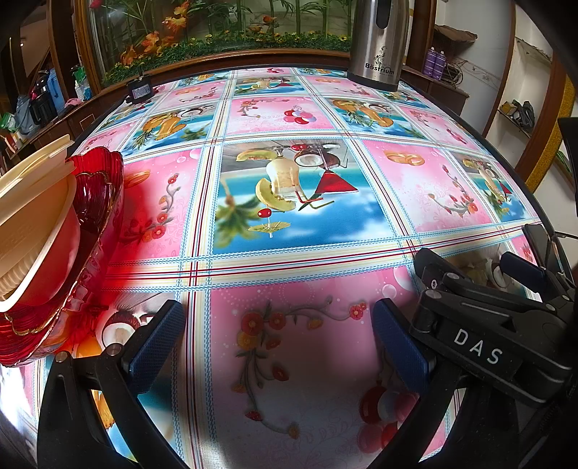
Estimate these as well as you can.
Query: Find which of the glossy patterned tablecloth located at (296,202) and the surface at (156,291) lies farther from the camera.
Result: The glossy patterned tablecloth located at (296,202)
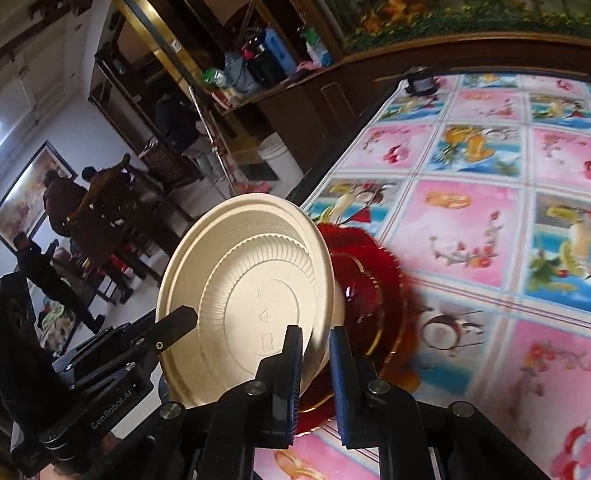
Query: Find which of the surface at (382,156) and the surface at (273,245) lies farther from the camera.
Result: The surface at (382,156)
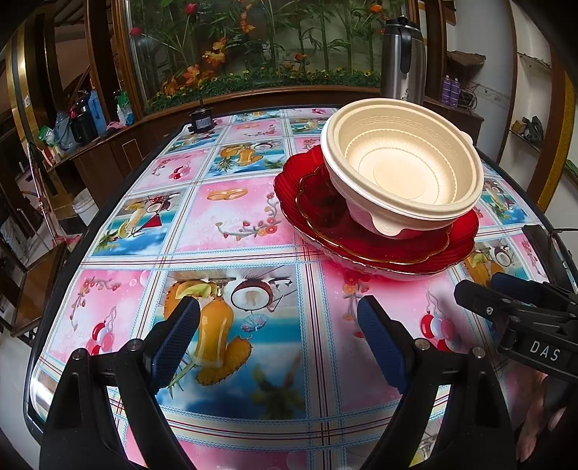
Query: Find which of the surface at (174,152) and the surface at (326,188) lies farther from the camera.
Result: The surface at (174,152)
